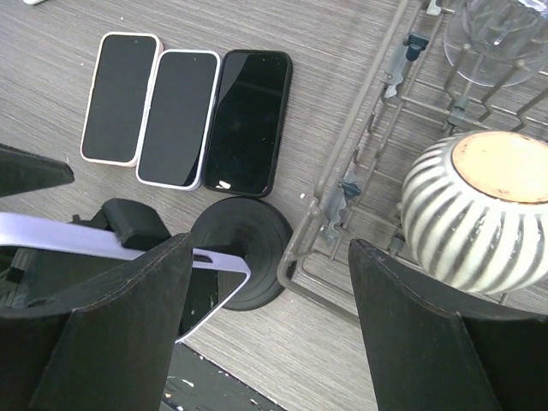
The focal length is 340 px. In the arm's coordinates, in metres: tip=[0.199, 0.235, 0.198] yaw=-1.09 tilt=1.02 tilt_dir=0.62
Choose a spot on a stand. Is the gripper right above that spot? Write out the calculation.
Stand: at (267, 244)
Spot straight below the gripper: (313, 248)
Gap right in the picture: about -0.043 m
Gap up in the picture: about 0.003 m
Picture right, in the arm's axes = (cos(yaw), sin(yaw)) = (cos(-1.09), sin(-1.09)) = (0.462, -0.887)
Picture up, in the arm's axes = (-sin(yaw), cos(yaw)) = (0.887, 0.462)
Move = gap right * picture right + gap up * picture up = -0.043 * (0.462, -0.887) + 0.003 * (0.887, 0.462) = (-0.017, 0.040) m
New position = tip + move = (0.199, 0.235) + (-0.017, 0.040) = (0.182, 0.275) m
Distance to move = sqrt((-0.017)^2 + 0.040^2) = 0.043 m
Lined up (within 0.02 m)? 0.043 >= 0.02, so no
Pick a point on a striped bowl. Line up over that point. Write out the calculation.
Striped bowl: at (485, 210)
Spot straight below the gripper: (313, 248)
Gap right in the picture: about 0.103 m
Gap up in the picture: about 0.018 m
Picture right, in the arm's axes = (cos(yaw), sin(yaw)) = (cos(-1.09), sin(-1.09)) = (0.462, -0.887)
Picture up, in the arm's axes = (-sin(yaw), cos(yaw)) = (0.887, 0.462)
Move = gap right * picture right + gap up * picture up = 0.103 * (0.462, -0.887) + 0.018 * (0.887, 0.462) = (0.064, -0.083) m
New position = tip + move = (0.199, 0.235) + (0.064, -0.083) = (0.263, 0.152) m
Distance to move = sqrt(0.064^2 + (-0.083)^2) = 0.105 m
Lined up before moving (within 0.02 m)? 0.105 >= 0.02, so no
